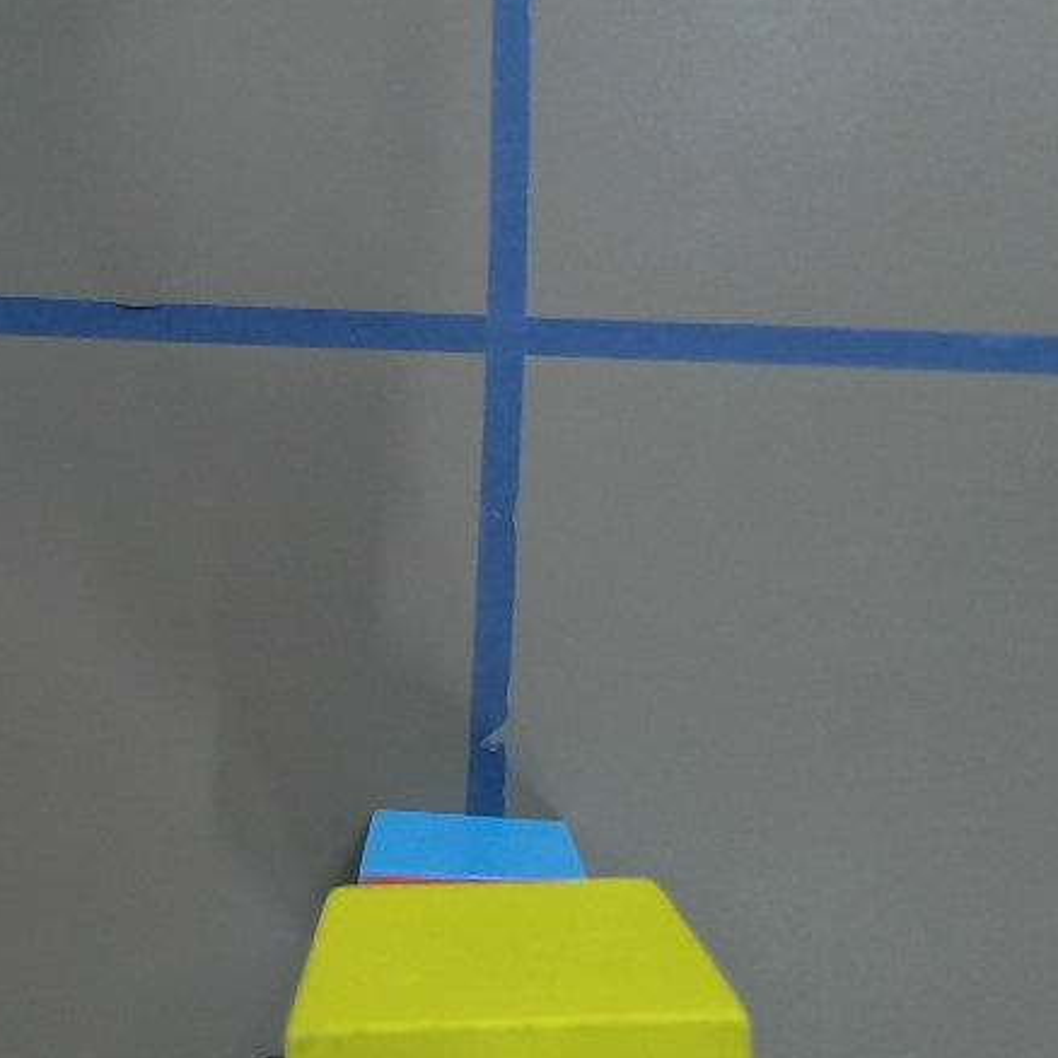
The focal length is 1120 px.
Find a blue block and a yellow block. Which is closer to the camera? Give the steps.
Blue block: at (474, 841), depth ≈ 26.8 cm
Yellow block: at (520, 981), depth ≈ 14.8 cm
Compare the depths: 14.8 < 26.8
Closer: yellow block
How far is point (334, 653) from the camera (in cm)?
29.0
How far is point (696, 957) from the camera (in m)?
0.154
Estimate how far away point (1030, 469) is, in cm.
28.8
